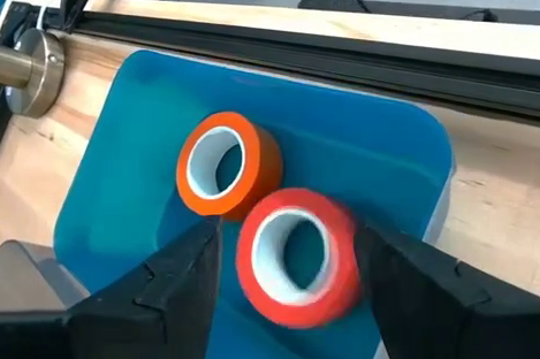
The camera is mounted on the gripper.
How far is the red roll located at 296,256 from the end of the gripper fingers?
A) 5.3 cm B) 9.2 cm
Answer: B
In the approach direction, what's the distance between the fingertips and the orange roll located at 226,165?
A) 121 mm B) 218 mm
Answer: A
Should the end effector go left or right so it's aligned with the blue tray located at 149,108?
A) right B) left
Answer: B
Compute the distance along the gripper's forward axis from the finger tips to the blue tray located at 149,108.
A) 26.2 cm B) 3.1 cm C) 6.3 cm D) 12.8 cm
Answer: D
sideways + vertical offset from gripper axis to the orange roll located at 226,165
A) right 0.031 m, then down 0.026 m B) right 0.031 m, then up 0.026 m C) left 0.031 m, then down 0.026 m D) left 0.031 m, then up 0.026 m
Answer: C
